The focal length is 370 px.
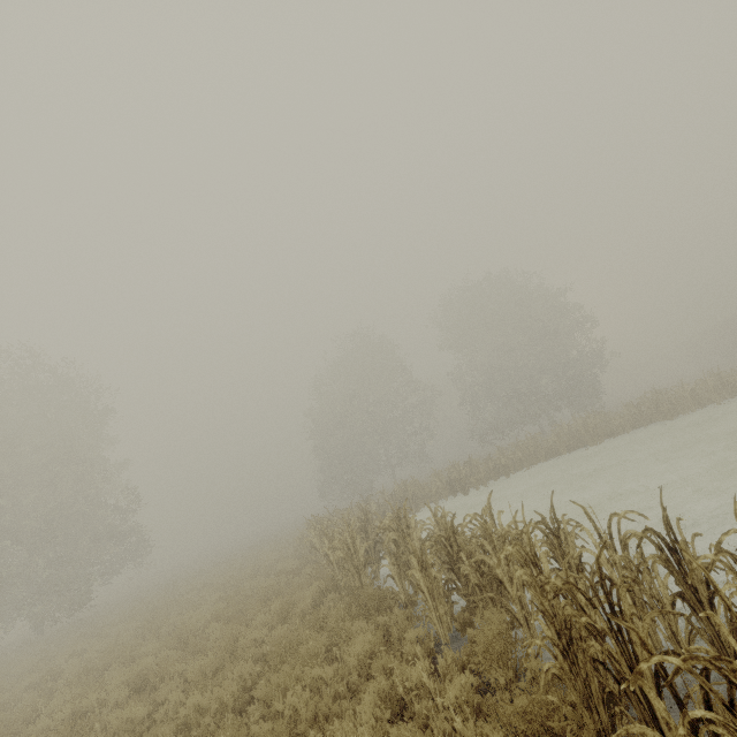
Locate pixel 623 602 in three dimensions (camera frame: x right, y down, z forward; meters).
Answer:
(2.02, 1.86, 2.92)

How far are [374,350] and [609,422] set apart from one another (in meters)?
24.3

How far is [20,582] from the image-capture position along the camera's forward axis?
20016 mm

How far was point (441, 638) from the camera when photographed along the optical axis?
602 cm

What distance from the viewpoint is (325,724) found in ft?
14.3

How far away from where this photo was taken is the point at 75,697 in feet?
26.8

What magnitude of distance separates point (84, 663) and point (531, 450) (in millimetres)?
22250

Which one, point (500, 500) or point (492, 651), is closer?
point (492, 651)

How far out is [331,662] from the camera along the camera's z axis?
6.45 m

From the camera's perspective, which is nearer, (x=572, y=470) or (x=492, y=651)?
(x=492, y=651)

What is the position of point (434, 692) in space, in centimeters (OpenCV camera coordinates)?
(81, 396, 450)

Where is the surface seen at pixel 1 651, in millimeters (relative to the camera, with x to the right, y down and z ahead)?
(-20839, 16063, 20938)

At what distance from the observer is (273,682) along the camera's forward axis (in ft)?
17.8

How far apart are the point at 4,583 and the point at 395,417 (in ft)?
97.9

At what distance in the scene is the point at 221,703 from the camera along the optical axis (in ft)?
19.7

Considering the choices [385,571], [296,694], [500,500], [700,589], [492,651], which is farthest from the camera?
[500,500]

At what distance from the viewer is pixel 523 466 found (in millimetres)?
23703

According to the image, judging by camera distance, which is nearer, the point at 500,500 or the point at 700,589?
the point at 700,589

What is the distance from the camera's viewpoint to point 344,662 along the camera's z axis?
19.7 ft

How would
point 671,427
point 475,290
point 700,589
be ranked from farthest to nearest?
point 475,290 > point 671,427 > point 700,589
